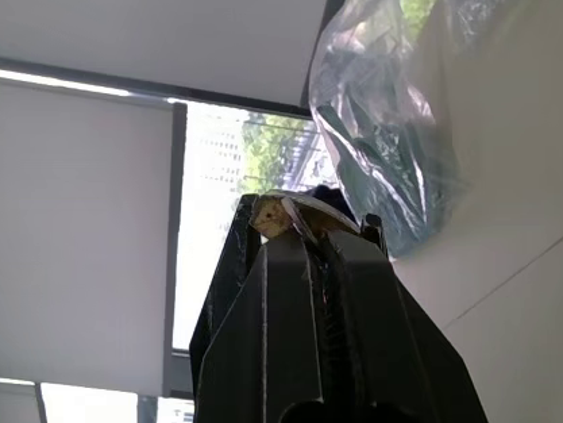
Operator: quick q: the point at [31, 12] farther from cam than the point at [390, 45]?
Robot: Yes.
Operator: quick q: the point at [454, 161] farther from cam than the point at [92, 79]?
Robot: No.
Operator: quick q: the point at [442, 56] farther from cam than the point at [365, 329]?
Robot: Yes.
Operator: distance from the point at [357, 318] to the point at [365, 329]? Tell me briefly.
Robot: Around 0.2 cm, point to point.
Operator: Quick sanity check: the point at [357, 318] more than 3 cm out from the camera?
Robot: Yes.
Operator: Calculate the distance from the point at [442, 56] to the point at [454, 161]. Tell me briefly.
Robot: About 10.1 cm, straight-line.
